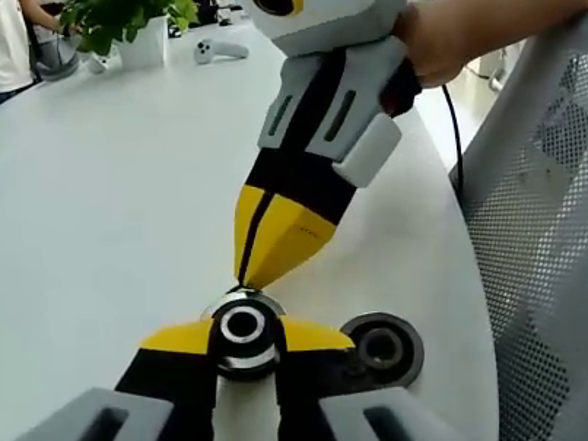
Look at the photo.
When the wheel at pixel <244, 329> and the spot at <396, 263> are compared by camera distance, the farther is the spot at <396, 263>.
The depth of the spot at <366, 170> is 127 millimeters.
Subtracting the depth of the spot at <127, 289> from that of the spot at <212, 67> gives 403 millimeters.
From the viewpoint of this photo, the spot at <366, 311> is 157 millimeters away.
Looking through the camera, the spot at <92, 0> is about 451 millimeters away.
